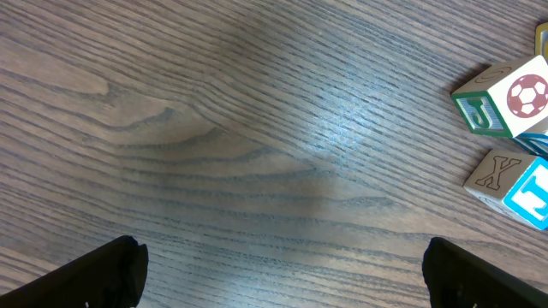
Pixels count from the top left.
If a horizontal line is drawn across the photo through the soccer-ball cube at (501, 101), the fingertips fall below it.
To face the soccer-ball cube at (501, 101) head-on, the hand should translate 0.11 meters to the right and 0.04 meters up.
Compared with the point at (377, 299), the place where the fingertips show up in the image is higher.
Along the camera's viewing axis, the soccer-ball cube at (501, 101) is 0.14 meters out.
